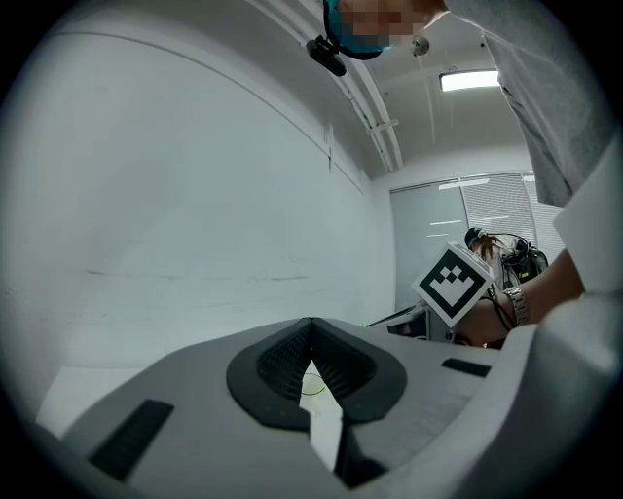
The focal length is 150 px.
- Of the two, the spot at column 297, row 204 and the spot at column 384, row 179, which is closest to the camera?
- The spot at column 297, row 204
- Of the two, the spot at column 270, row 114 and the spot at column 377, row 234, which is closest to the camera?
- The spot at column 270, row 114
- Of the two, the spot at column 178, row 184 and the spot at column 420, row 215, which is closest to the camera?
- The spot at column 178, row 184
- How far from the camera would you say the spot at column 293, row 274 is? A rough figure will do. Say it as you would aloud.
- Eighty-three centimetres
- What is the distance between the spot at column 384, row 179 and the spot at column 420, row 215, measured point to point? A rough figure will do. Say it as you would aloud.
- Eighty-one centimetres
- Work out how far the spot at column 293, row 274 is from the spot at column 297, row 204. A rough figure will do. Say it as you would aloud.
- Forty-two centimetres
